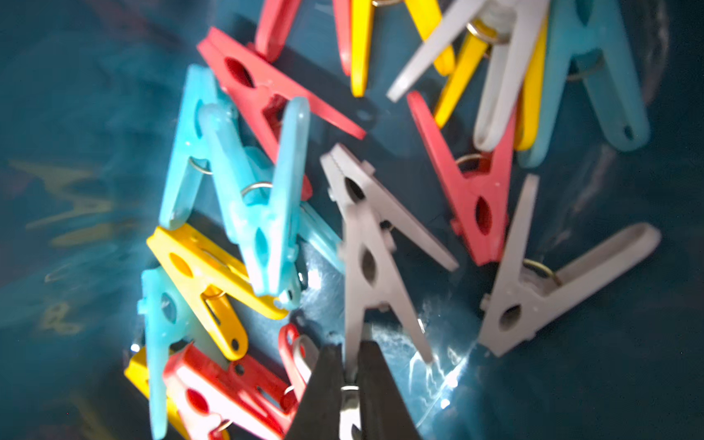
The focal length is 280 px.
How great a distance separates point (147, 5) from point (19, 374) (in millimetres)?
114

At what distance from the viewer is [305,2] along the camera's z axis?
8.7 centimetres

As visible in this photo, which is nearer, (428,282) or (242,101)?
(242,101)

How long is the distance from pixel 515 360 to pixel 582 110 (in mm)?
80

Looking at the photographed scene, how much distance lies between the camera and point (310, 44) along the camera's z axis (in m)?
0.090

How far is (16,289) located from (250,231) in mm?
68

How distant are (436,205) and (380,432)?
0.066 m

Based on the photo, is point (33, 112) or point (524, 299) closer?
point (33, 112)

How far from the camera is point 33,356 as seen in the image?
89mm

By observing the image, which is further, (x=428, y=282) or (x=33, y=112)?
(x=428, y=282)

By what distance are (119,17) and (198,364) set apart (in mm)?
106

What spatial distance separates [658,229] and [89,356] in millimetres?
192

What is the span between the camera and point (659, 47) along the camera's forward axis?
79 mm

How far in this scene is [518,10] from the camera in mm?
69

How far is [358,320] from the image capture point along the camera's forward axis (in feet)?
0.288

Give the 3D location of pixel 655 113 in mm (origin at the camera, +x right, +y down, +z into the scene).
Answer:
(87, -29, 82)

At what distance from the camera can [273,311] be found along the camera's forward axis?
3.98 inches

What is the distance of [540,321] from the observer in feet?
0.293

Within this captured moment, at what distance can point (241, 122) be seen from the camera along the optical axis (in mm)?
93

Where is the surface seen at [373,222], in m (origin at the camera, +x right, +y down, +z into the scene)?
(0.006, 0.001, 0.081)

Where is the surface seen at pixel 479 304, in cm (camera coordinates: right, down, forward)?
(4.7, 2.9, 10.7)
